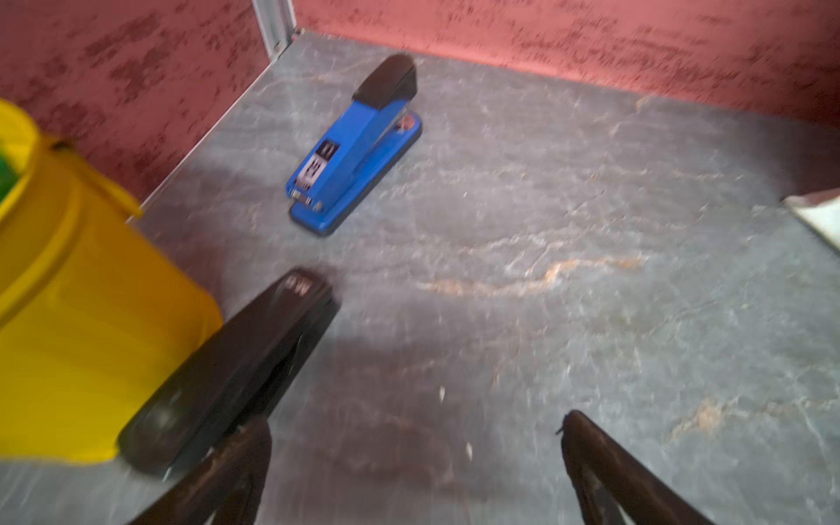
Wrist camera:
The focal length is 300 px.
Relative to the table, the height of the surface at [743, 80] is 18 mm.
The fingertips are 70 mm off the table.
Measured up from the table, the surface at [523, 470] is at 0 mm.
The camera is 178 mm above the table.
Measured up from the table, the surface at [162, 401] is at 45 mm.
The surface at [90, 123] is 23 mm above the table.
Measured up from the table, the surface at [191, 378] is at 45 mm.
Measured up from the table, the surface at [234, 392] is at 40 mm.
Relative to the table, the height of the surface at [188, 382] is 45 mm.
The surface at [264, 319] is 38 mm above the table.
